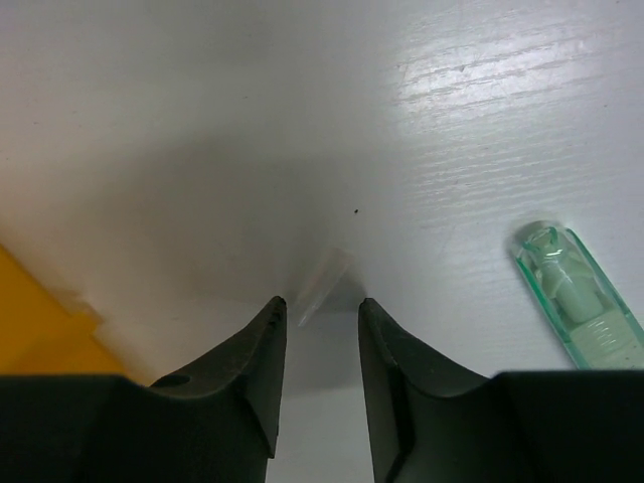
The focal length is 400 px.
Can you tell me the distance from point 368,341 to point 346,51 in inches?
3.41

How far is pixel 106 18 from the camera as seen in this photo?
0.383 feet

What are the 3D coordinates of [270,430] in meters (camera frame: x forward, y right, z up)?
(0.106, -0.015, -0.050)

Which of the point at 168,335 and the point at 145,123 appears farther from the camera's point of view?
the point at 168,335

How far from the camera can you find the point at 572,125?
0.402 feet

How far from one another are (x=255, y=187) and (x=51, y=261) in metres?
0.087

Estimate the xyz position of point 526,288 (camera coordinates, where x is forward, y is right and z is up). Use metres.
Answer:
(0.146, 0.074, -0.016)

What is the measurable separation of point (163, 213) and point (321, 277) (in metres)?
0.061

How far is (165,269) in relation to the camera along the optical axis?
150mm

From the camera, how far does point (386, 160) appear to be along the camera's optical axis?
130 mm

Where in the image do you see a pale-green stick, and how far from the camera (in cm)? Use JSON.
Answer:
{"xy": [579, 297], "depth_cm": 13.3}

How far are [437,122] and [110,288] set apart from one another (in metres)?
0.136

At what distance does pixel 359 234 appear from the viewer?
141 millimetres

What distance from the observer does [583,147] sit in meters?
0.125

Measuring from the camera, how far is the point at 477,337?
156 mm

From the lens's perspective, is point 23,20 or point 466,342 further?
point 466,342

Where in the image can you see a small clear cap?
[324,280]

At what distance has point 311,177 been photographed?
133 millimetres

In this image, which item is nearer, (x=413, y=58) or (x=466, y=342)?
(x=413, y=58)
